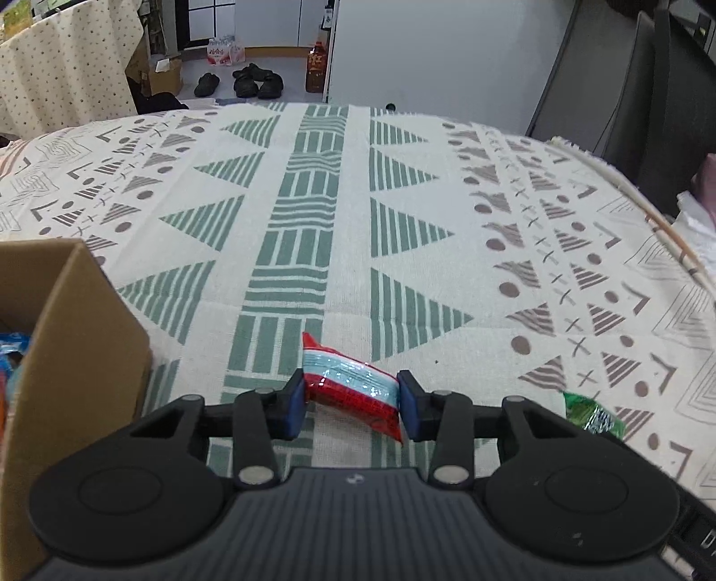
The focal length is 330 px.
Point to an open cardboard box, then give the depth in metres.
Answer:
(75, 339), 0.091 metres

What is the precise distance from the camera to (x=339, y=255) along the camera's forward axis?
0.766 ft

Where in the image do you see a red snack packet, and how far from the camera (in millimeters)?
(344,380), 130 millimeters

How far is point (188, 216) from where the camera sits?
24.8 cm

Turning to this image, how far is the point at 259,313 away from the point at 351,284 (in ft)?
0.204

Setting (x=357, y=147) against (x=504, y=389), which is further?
(x=357, y=147)

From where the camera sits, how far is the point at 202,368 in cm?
17.2

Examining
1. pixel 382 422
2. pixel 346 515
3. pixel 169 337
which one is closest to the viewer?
pixel 346 515

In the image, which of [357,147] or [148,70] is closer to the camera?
[357,147]

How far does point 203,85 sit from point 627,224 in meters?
1.878

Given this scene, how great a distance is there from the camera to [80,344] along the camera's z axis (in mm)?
94

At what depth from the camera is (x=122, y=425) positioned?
0.118 meters

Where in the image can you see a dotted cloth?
(67, 67)

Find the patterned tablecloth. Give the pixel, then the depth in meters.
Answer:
(402, 178), 0.297 meters

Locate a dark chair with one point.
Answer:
(627, 90)

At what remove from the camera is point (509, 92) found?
1092 mm

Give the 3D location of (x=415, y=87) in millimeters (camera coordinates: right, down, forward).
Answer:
(248, -855, 1142)

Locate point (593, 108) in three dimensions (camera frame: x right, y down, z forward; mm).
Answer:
(835, -661, 788)

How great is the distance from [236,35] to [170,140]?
2307 millimetres

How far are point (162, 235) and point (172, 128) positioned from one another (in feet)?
0.712

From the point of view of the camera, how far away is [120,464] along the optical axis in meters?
0.053

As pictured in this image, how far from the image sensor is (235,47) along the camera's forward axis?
1.662 meters
